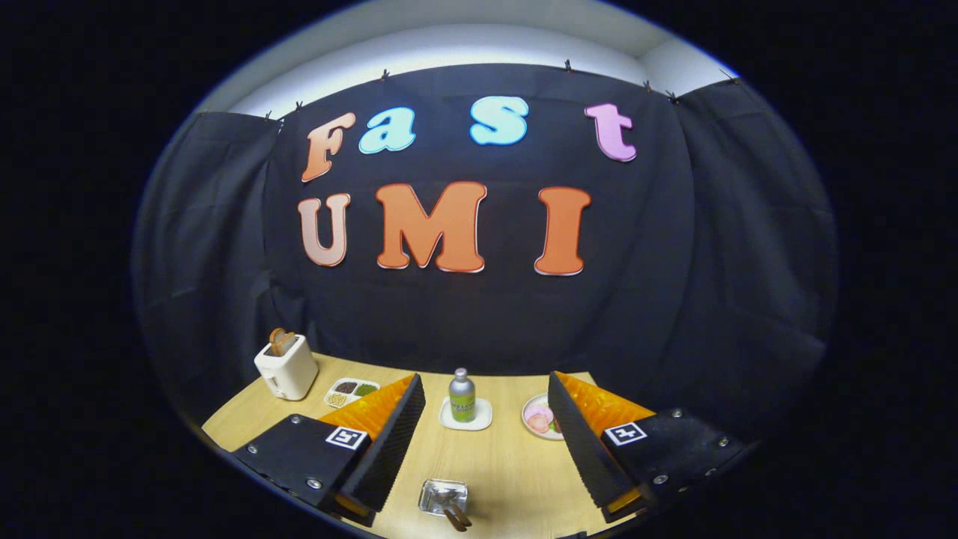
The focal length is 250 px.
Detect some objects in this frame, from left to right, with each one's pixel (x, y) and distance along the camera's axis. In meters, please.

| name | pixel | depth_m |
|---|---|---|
| orange letter | [307, 209] | 0.710 |
| orange letter | [328, 137] | 0.625 |
| white divided tray | [335, 399] | 0.500 |
| blue letter | [391, 129] | 0.613 |
| orange letter | [453, 217] | 0.685 |
| green spray bottle | [462, 389] | 0.469 |
| blue letter | [501, 121] | 0.593 |
| orange letter | [565, 206] | 0.662 |
| purple letter | [608, 122] | 0.568 |

